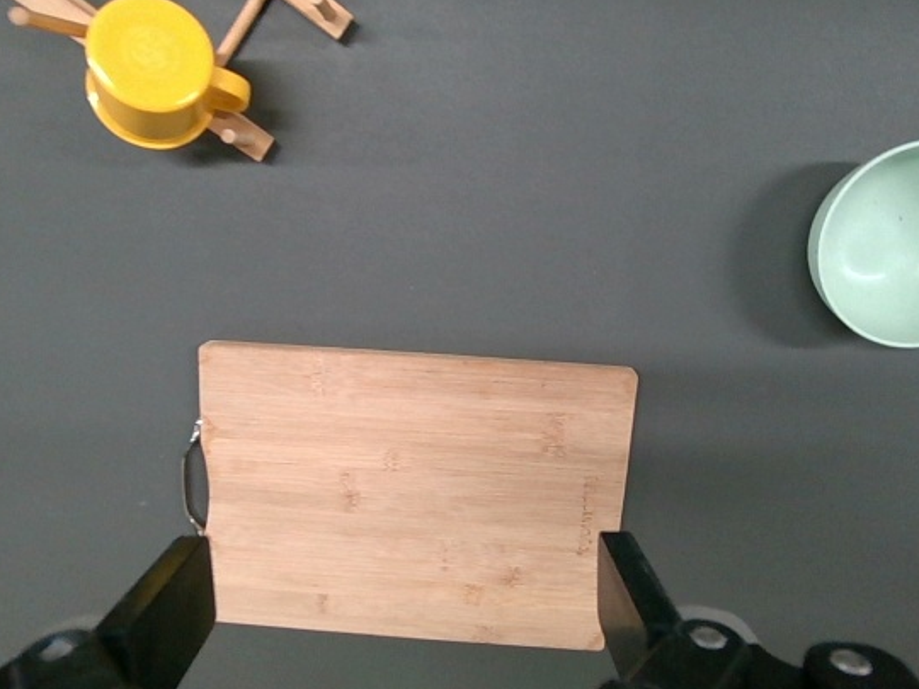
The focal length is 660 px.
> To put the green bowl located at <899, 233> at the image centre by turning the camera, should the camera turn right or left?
right
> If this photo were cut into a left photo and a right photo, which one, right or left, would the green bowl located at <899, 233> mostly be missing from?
left
